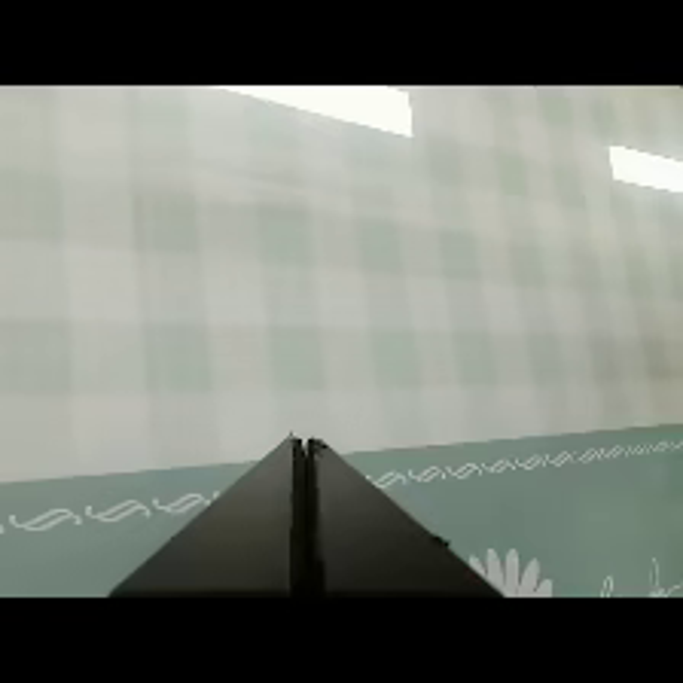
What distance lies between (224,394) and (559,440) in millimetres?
275

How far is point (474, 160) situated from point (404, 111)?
72mm

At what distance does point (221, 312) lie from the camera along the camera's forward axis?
413mm

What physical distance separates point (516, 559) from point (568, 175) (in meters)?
0.334

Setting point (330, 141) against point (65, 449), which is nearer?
point (65, 449)

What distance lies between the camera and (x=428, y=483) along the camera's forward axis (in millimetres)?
467

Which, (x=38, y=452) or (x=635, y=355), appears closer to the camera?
(x=38, y=452)

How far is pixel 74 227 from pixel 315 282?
5.81 inches

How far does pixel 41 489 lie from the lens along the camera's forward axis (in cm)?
33.9

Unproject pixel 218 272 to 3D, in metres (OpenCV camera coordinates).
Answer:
(-0.057, -0.046, 0.418)

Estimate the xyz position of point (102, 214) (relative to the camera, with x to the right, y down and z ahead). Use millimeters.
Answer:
(-114, -73, 387)

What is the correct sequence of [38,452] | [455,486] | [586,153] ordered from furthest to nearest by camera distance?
1. [586,153]
2. [455,486]
3. [38,452]

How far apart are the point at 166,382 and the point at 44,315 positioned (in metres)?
0.069

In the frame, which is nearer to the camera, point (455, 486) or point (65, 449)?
point (65, 449)

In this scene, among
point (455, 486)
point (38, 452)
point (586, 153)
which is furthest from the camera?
point (586, 153)

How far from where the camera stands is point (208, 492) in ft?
1.258

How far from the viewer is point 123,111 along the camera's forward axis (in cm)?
40.7

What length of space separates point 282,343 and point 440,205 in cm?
18.3

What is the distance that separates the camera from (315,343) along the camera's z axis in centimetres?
44.3

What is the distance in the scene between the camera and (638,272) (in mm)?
660

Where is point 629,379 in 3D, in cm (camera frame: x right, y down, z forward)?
(26.1, 2.2, 61.3)

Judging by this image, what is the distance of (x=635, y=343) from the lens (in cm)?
62.9

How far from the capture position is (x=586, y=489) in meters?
0.550
